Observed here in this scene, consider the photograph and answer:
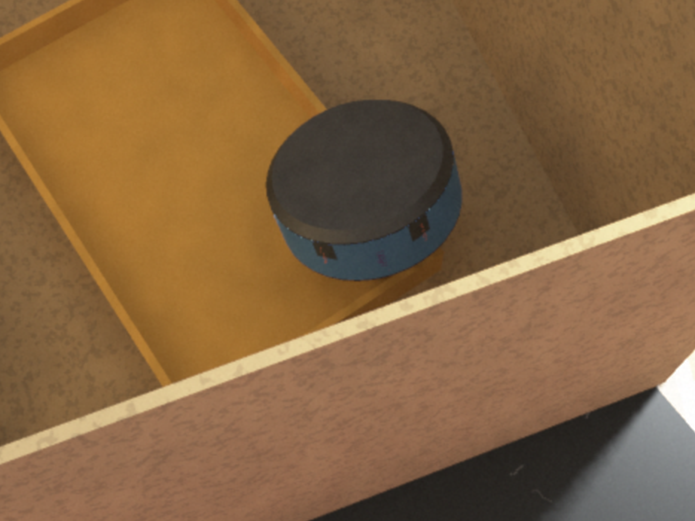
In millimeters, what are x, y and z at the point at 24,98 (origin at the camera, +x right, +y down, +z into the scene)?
(-173, -86, 529)

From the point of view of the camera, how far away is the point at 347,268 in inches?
17.00

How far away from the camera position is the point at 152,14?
0.550 metres

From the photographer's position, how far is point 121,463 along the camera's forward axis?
0.882 ft

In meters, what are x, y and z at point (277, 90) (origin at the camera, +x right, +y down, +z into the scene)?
(-0.037, -0.091, 0.528)

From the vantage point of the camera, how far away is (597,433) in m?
0.457

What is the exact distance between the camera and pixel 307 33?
0.546 metres

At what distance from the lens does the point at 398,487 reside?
0.449 metres

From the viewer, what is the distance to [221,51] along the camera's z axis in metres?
0.539

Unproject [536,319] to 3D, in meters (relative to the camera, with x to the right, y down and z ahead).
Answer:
(0.055, 0.017, 0.294)

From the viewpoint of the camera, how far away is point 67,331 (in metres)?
0.478

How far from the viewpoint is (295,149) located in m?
0.452
